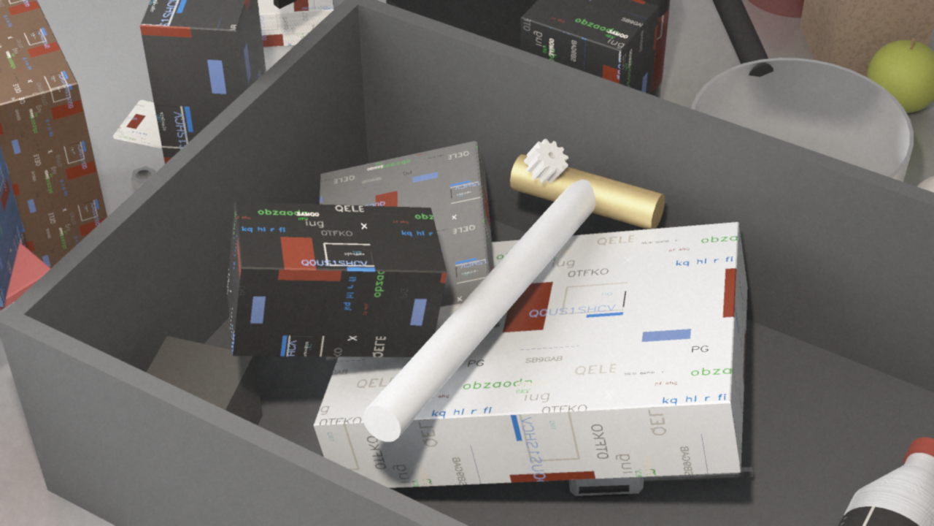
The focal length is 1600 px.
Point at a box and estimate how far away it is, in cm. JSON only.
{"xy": [333, 280], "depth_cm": 97.3}
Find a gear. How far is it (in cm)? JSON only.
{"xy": [546, 161], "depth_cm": 113.3}
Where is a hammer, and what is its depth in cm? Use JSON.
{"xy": [507, 285], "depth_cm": 103.5}
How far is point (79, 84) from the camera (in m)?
1.42
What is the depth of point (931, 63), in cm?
135.1
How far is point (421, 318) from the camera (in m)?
1.00
